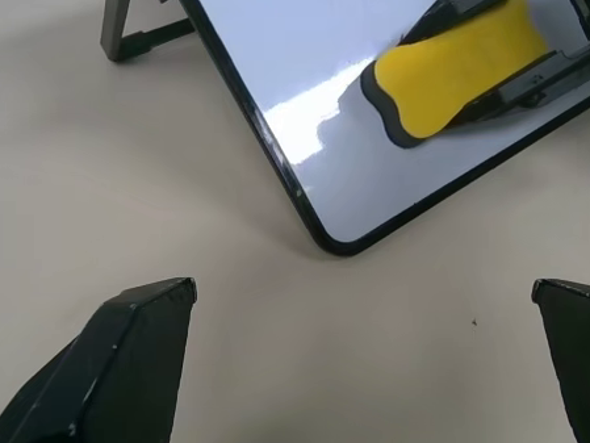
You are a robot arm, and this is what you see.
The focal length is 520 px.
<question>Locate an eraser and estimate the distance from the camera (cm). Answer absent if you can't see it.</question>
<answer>(x=464, y=66), 18.6 cm</answer>
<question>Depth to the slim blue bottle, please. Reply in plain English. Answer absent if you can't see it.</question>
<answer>absent</answer>
